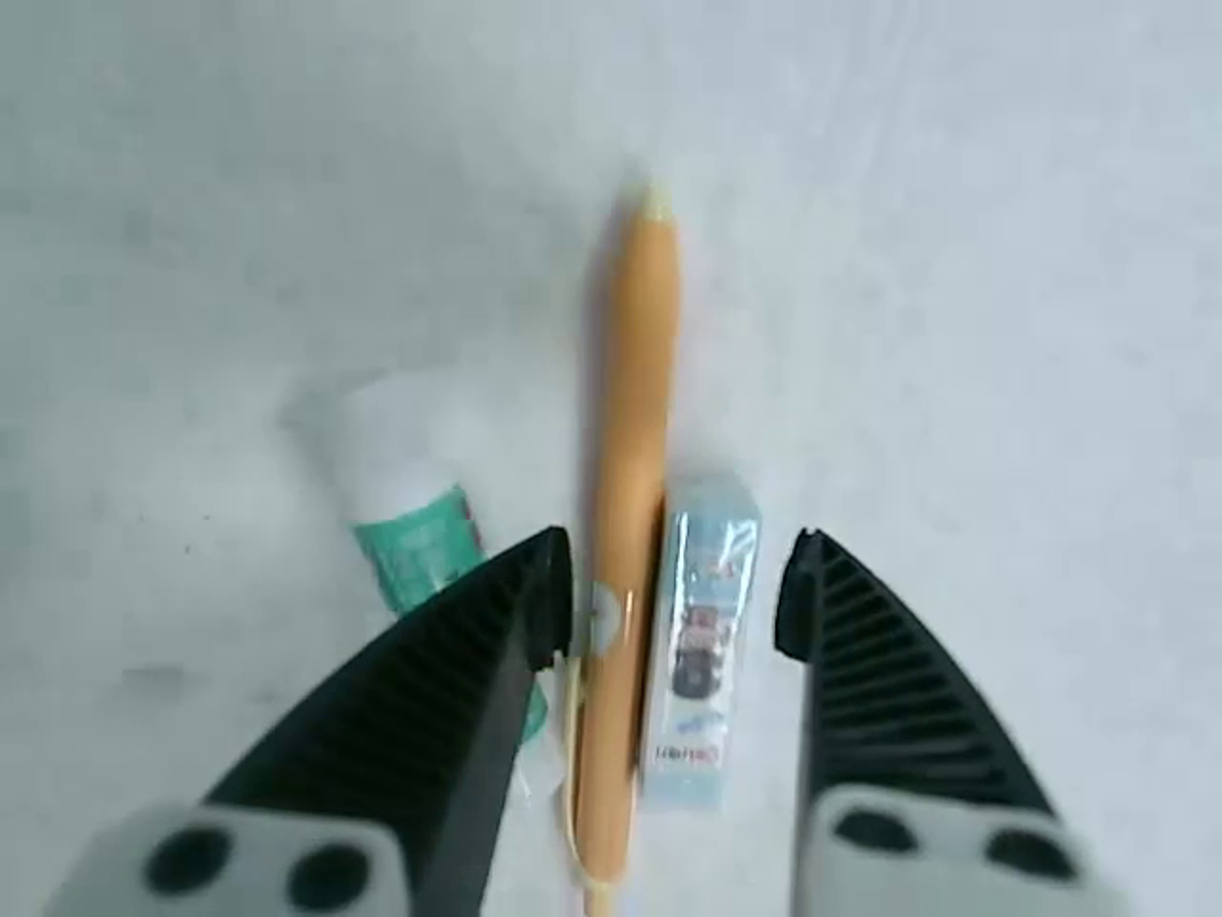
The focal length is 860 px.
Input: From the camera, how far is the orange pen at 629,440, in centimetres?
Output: 15
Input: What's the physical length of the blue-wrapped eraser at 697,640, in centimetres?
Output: 6
